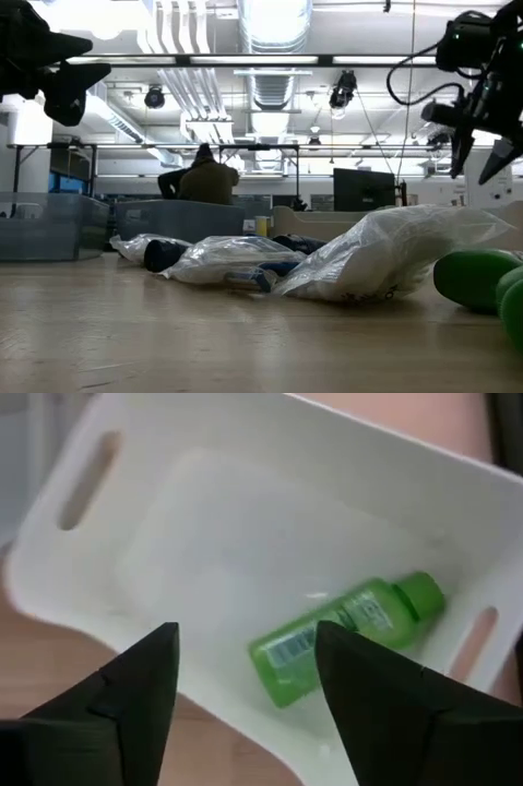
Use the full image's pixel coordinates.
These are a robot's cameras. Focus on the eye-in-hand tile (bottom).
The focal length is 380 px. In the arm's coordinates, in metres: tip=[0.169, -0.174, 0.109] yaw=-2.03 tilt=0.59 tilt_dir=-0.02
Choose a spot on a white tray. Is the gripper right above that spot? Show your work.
White tray: at (196, 534)
Where the gripper would land: (286, 643)
Error right in the image ≈ -0.057 m
Error up in the image ≈ 0.069 m
Image right, in the arm's axes = (cos(yaw), sin(yaw)) = (cos(-2.03), sin(-2.03)) = (-0.443, -0.896)
Image up, in the arm's axes = (-sin(yaw), cos(yaw)) = (0.896, -0.443)
Move = error right × image right + error up × image up = -0.057 × (-0.443, -0.896) + 0.069 × (0.896, -0.443) = (0.087, 0.021) m
Target = tip + move = (0.169, -0.174) + (0.087, 0.021) = (0.256, -0.153) m
Distance to move = √(0.087² + 0.021²) = 0.089 m
Lined up (within 0.02 m)? 0.089 ≥ 0.02, so no
